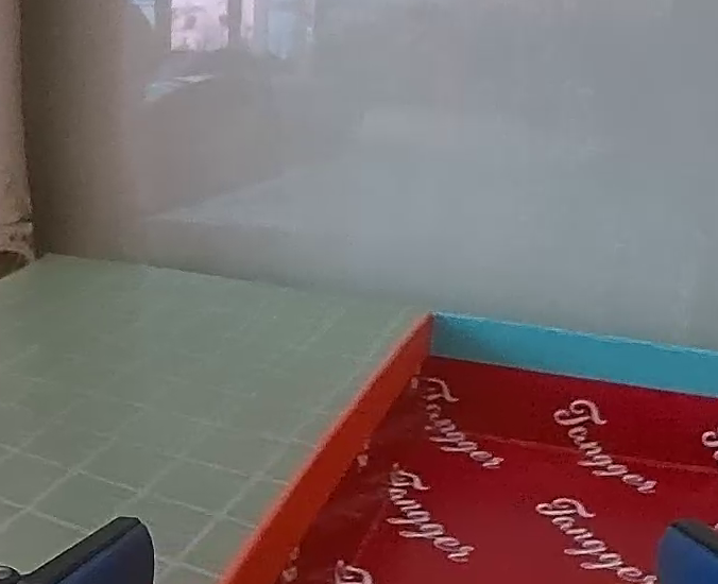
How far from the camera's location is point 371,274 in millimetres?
581

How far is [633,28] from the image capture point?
46.7 cm

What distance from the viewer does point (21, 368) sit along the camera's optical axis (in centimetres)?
42.2

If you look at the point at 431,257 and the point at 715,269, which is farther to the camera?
the point at 431,257

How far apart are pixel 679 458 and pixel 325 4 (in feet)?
1.27

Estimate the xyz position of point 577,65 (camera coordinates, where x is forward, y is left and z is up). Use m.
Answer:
(0.487, -0.140, 0.149)

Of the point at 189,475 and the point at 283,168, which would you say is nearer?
the point at 189,475

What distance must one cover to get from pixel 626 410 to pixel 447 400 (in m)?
0.08

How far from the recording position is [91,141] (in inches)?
25.46

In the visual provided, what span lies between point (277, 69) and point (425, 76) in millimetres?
113

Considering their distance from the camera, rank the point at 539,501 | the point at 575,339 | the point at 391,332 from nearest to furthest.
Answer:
the point at 539,501
the point at 575,339
the point at 391,332

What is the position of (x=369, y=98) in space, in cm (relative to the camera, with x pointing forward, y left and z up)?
(54.7, -0.6, 13.7)

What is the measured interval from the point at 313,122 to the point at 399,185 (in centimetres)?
7.9

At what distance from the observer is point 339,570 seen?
260mm

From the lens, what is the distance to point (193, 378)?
0.42 meters

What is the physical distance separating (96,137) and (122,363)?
287 mm

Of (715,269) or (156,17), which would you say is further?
(156,17)

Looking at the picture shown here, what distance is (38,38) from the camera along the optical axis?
25.24 inches

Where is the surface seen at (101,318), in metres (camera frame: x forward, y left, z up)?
(0.500, 0.169, -0.016)

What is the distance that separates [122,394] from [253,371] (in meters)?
0.07

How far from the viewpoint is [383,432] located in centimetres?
30.2

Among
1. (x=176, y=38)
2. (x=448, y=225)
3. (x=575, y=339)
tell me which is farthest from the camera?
(x=176, y=38)

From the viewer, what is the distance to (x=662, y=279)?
0.50 metres
